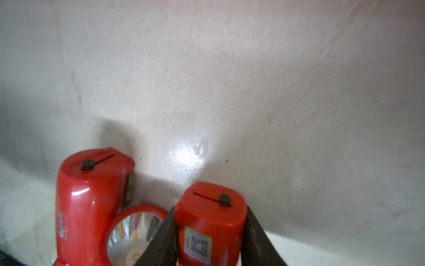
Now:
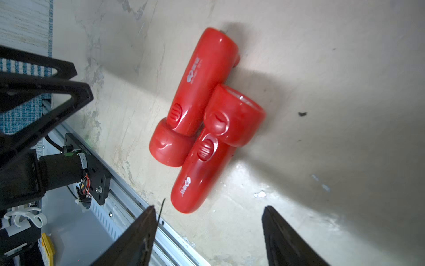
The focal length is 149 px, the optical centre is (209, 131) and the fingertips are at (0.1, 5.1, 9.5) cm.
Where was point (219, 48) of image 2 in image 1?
[86, 199]
